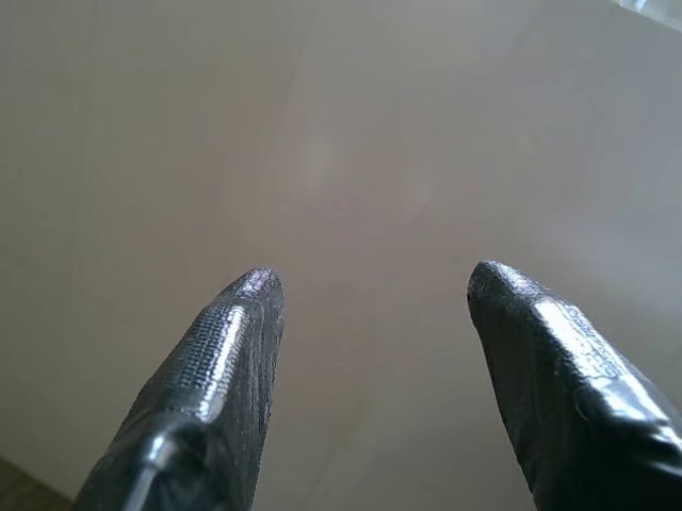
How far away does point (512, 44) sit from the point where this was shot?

30.6 centimeters

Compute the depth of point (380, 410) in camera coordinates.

46.4 centimeters

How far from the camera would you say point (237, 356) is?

6.7 centimeters

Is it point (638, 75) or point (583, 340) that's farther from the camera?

point (638, 75)

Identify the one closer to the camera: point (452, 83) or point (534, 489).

point (534, 489)

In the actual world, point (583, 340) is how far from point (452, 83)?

30.0 centimeters

